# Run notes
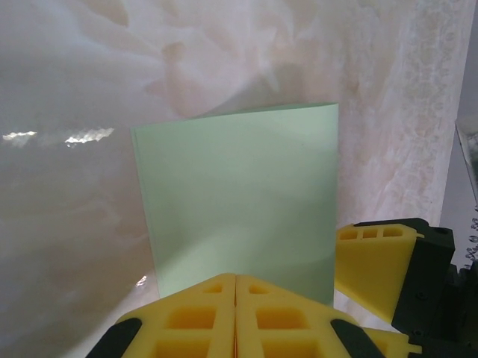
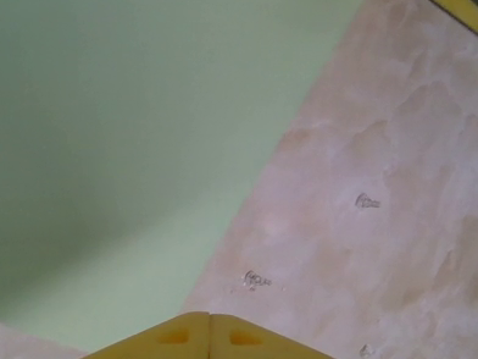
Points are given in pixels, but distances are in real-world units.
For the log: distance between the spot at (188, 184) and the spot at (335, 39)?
Around 2.6 inches.
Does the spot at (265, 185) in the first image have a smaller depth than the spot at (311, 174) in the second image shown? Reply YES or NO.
YES.
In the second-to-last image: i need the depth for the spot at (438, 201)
Around 17.9 inches.
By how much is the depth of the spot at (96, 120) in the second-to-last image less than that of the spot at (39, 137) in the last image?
1.2 inches.
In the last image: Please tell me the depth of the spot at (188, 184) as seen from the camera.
Around 5.3 inches.
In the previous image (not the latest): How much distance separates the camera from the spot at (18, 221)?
Around 2.7 inches.
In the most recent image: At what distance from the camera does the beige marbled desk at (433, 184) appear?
Around 8.1 inches.
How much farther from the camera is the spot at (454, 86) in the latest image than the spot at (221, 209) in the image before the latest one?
3.7 inches.
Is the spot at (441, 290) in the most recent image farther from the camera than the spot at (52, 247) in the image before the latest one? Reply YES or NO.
YES.
